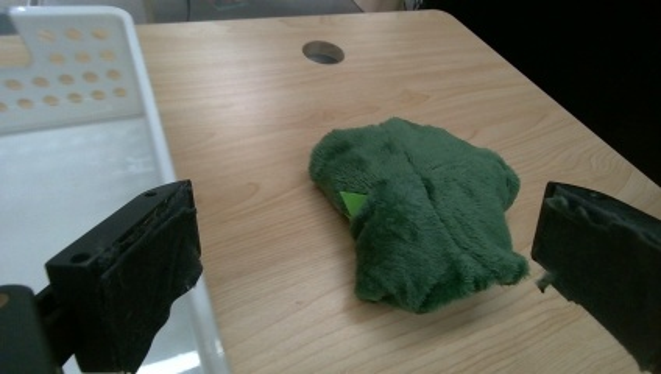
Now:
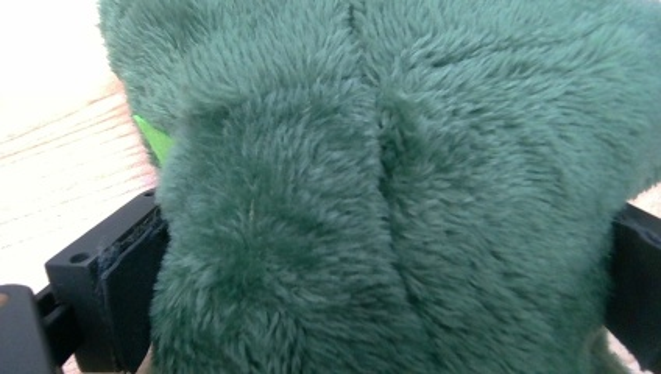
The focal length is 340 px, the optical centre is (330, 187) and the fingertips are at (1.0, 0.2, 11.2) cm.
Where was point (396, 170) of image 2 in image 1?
[431, 193]
